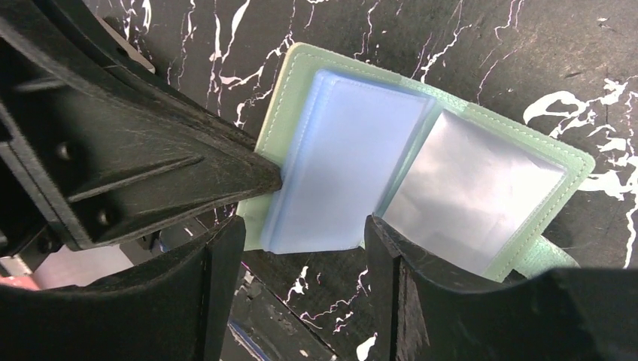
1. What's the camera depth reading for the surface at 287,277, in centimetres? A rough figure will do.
About 25 centimeters from the camera.
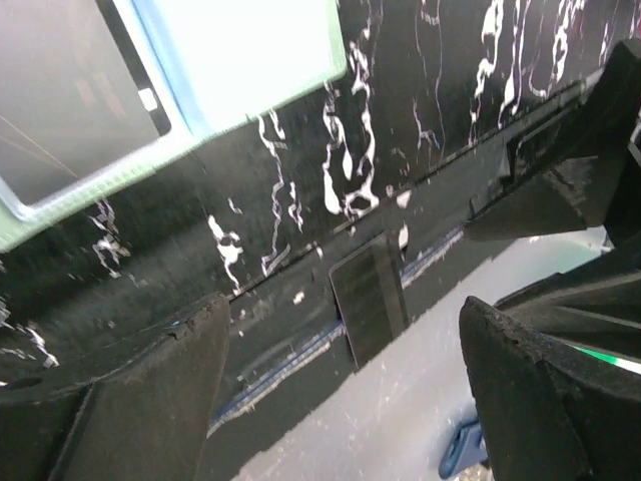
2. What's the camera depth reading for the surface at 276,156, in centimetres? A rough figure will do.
About 20 centimeters from the camera.
